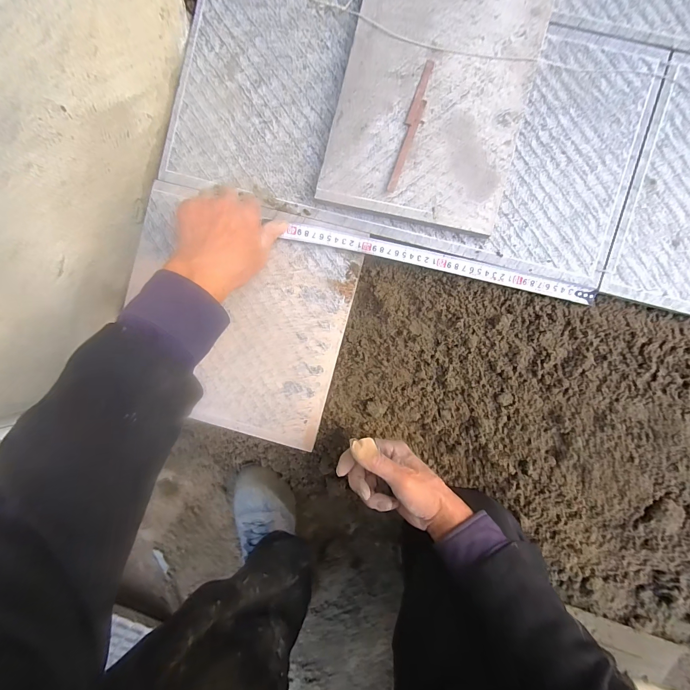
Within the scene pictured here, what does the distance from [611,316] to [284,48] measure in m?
0.551

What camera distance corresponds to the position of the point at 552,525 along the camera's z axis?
0.456 m

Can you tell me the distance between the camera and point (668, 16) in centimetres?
39.5

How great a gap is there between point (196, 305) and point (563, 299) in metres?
0.443

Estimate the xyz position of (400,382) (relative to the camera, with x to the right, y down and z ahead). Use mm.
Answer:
(74, 51, 440)

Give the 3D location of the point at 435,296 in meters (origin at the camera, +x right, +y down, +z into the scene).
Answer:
(0.120, -0.064, 0.435)

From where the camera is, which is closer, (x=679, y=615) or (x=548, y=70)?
(x=548, y=70)

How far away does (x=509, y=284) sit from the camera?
16.84 inches

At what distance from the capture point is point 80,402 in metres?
0.236

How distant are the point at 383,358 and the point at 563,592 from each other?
51.7 centimetres

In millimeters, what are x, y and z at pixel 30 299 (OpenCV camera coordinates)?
(-315, -45, 329)

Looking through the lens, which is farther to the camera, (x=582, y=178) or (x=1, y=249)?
(x=582, y=178)

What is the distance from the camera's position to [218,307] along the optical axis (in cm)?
31.8

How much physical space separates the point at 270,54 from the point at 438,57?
21.4cm

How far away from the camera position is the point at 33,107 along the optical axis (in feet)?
0.937

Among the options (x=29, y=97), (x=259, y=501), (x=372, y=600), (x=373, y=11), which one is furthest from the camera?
(x=372, y=600)

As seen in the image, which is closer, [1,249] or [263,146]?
[1,249]

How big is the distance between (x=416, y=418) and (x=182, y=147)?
1.582 feet

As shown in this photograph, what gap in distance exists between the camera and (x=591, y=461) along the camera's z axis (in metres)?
0.434

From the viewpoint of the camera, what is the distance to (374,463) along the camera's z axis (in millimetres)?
361

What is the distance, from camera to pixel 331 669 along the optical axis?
1.986 ft

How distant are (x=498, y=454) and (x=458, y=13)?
551 millimetres

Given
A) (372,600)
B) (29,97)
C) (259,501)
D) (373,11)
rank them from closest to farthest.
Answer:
(29,97) → (373,11) → (259,501) → (372,600)
